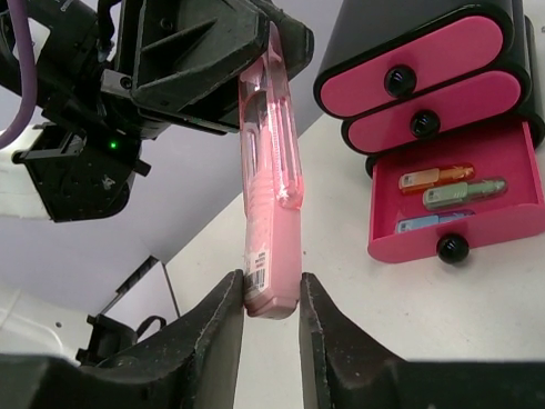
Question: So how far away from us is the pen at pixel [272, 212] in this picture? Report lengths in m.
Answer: Estimated at 0.138 meters.

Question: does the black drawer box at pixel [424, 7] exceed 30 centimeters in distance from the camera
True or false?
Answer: True

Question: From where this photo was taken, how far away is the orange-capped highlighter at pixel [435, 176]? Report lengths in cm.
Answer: Close to 48.3 centimeters.

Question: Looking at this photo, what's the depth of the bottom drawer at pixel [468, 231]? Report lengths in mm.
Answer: I'd say 405 millimeters.

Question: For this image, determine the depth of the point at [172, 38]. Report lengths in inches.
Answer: Its depth is about 7.9 inches.

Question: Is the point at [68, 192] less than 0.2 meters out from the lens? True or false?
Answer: False

